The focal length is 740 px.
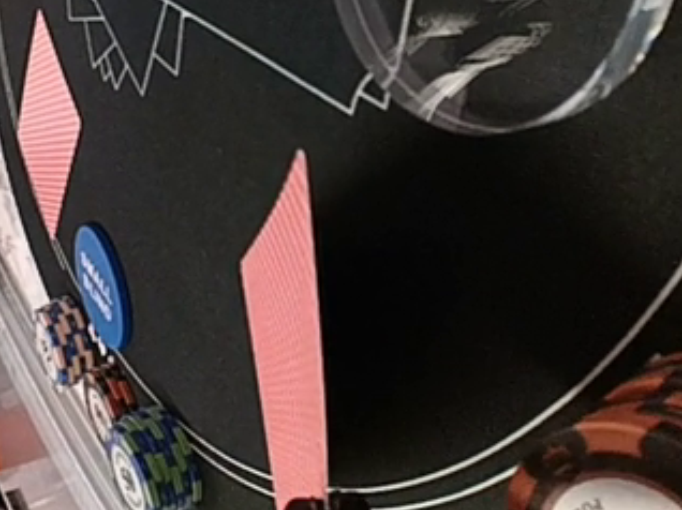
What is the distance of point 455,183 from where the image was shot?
0.391 feet

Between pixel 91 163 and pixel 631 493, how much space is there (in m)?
0.229

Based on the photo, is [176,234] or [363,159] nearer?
[363,159]

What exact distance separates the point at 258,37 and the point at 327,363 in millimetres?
73

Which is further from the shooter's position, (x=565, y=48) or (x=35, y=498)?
(x=35, y=498)

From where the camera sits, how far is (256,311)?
17.9 cm

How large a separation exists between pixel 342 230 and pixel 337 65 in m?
0.032

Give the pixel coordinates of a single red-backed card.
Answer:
(290,331)

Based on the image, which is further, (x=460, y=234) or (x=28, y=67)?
(x=28, y=67)

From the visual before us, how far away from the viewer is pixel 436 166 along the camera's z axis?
4.79 inches

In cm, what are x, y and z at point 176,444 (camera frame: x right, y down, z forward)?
(-5.4, 6.5, 24.1)

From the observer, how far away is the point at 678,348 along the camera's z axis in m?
0.093

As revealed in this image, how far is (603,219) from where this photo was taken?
98 mm

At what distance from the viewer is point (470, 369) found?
0.127 meters

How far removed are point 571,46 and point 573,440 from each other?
1.89 inches

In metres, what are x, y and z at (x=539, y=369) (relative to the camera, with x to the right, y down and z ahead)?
(0.031, 0.019, 0.114)

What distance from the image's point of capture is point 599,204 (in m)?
0.098

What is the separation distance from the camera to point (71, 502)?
0.471 metres
